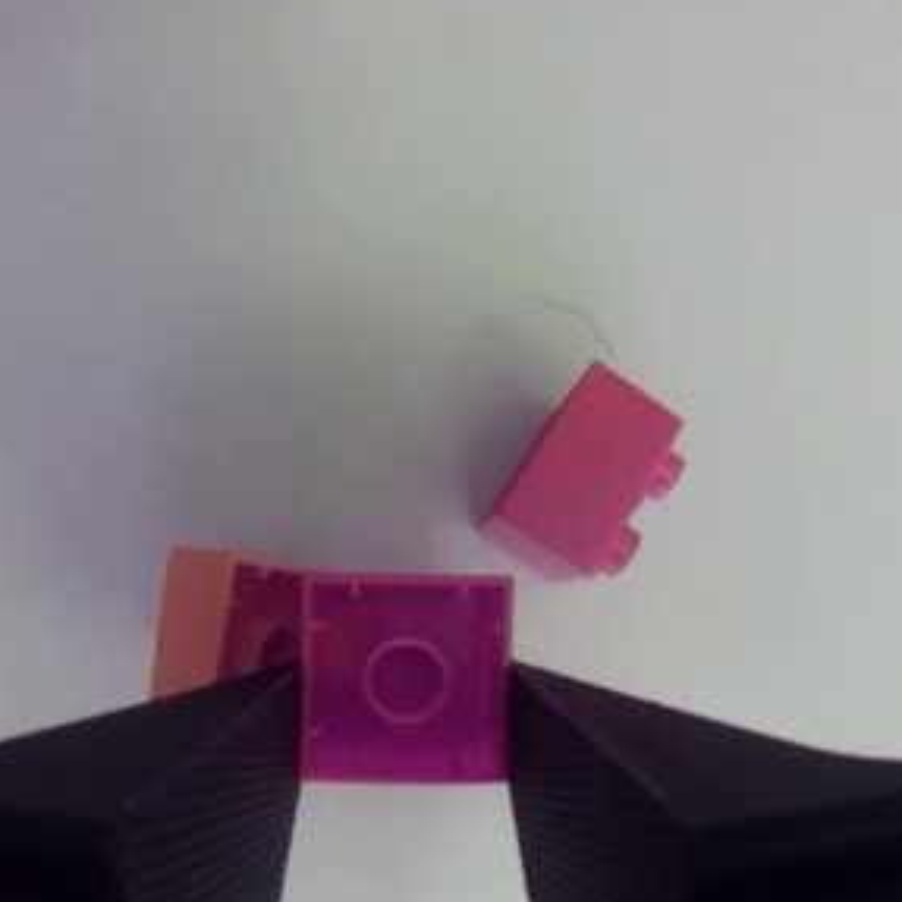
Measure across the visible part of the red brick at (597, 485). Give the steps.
Physical size ~ 2.0 cm
Edges: (535, 444), (637, 512)
Apparent size = sqrt((637 - 535)**2 + (512 - 444)**2) = 123 px
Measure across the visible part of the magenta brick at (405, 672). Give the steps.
Physical size ~ 3.2 cm
Edges: (405, 576), (405, 784)
Apparent size = 784 - 576 = 208 px
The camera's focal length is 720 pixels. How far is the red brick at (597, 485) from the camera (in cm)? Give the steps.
Distance from the camera = focal length * physical size / apparent size = 720 * 2.0 / 123 = 11.7 cm
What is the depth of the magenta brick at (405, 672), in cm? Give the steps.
Distance from the camera = focal length * physical size / apparent size = 720 * 3.2 / 208 = 11.1 cm
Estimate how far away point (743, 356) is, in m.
0.150
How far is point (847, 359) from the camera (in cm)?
15.0
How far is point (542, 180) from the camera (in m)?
0.157
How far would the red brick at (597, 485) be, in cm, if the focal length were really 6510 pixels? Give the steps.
Distance from the camera = focal length * physical size / apparent size = 6510 * 2.0 / 123 = 105.9 cm
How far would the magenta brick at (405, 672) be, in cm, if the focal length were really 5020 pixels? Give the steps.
Distance from the camera = focal length * physical size / apparent size = 5020 * 3.2 / 208 = 77.2 cm
